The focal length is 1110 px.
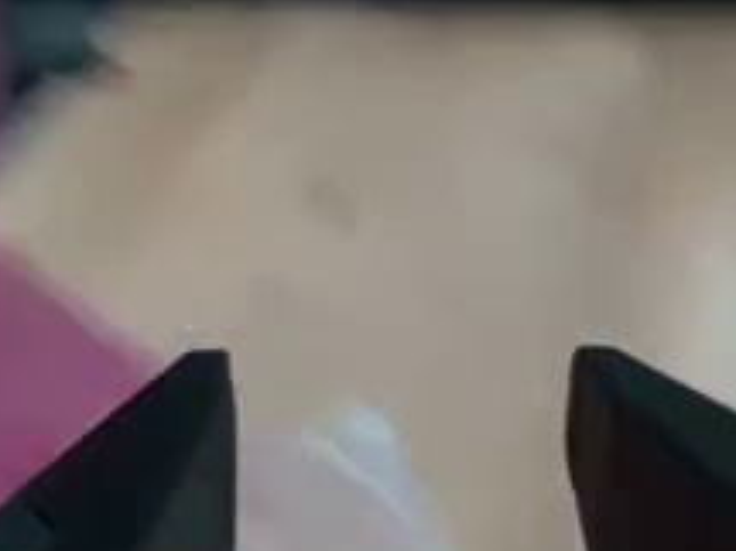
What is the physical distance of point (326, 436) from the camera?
1.357ft

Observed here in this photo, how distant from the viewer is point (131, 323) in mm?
470

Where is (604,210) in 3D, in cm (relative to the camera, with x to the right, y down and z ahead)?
(10.7, -3.0, 51.4)

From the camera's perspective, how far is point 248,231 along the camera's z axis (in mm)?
518

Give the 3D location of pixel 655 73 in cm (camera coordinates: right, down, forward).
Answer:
(15.4, -11.0, 60.5)

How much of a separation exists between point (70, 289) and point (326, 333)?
0.400ft

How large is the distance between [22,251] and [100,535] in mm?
471

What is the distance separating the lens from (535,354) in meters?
0.442

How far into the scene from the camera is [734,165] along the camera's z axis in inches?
21.05

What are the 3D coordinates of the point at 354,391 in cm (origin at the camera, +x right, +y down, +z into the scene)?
(-0.6, 4.4, 43.1)

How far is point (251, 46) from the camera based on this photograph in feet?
2.169

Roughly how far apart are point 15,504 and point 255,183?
0.484 metres

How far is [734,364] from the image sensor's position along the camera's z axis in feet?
1.419

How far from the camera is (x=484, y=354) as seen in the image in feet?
1.455

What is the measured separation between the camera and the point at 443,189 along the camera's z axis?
534mm

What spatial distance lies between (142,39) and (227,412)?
62.0cm
